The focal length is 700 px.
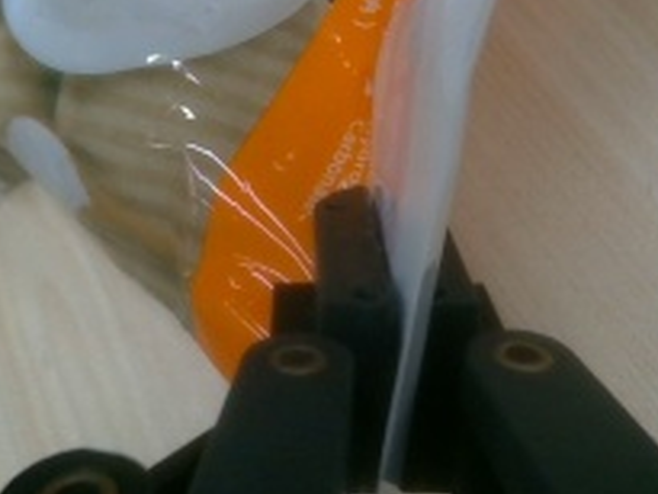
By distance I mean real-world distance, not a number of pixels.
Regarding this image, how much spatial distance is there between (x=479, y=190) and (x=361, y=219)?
56 mm

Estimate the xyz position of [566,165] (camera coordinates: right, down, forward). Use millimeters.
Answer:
(47, -16, 140)

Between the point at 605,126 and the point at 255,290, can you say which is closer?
the point at 255,290

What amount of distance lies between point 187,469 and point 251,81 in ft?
0.301

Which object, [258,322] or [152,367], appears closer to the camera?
[258,322]

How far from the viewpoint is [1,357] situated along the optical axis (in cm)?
17.7

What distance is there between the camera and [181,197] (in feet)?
0.463

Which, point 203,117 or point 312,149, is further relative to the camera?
point 203,117

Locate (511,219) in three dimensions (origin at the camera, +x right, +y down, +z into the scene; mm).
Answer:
(37, -6, 141)

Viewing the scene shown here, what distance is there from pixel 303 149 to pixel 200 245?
0.035 metres

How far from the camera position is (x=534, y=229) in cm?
14.0

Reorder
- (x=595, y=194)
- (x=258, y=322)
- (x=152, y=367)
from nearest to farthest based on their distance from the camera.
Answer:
(x=258, y=322), (x=595, y=194), (x=152, y=367)

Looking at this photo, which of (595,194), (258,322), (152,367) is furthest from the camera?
(152,367)

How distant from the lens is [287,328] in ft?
0.286

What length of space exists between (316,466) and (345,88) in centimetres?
7.2

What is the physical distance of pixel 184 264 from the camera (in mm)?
144

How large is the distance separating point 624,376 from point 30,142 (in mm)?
130

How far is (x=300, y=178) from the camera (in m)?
0.116

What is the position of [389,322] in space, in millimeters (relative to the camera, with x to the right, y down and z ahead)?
(7, 8, 80)

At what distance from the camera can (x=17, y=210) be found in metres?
0.183

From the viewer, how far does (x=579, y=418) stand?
65 millimetres

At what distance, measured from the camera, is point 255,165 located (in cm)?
12.6

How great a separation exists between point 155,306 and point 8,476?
0.056m
